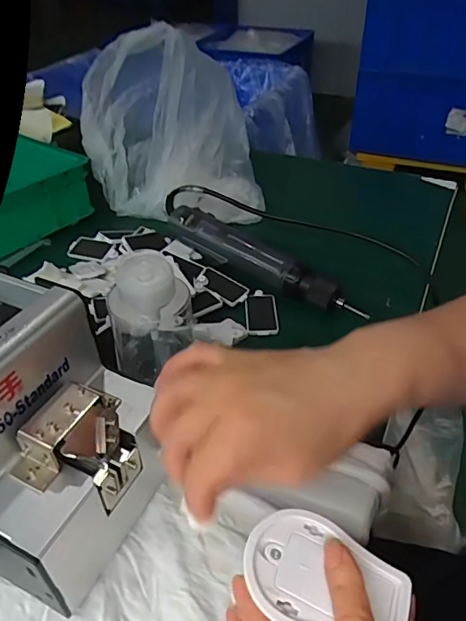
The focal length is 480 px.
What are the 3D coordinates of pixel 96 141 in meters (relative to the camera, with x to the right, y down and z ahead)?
(-0.177, -0.219, 0.626)

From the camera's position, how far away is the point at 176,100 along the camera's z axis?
22.23 inches

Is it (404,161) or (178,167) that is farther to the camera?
(404,161)

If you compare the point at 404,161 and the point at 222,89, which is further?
the point at 404,161

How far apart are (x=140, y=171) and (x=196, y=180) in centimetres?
8.3

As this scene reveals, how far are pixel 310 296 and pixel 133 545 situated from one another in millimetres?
292

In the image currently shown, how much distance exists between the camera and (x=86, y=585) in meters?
0.308

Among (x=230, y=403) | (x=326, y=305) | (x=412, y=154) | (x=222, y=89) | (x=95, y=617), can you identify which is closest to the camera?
(x=230, y=403)

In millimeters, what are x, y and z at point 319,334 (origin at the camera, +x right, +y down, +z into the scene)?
(90, 25, 496)

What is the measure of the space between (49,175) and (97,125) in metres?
0.113

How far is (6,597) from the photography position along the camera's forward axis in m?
0.299

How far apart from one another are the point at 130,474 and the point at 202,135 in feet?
1.433

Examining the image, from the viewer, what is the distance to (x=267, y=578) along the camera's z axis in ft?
0.856

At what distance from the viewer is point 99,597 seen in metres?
0.299

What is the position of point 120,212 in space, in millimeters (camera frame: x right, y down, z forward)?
(-154, -135, 658)

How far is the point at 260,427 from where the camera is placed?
0.244 metres

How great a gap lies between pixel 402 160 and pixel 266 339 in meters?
1.891

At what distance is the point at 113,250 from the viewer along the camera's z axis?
579 millimetres

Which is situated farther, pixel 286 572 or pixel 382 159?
pixel 382 159

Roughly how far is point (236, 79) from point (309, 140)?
0.255m

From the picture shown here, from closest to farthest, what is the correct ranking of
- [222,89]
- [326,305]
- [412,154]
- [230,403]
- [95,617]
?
1. [230,403]
2. [95,617]
3. [326,305]
4. [222,89]
5. [412,154]

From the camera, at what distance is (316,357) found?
0.275 meters

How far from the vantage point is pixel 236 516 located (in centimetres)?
34.0
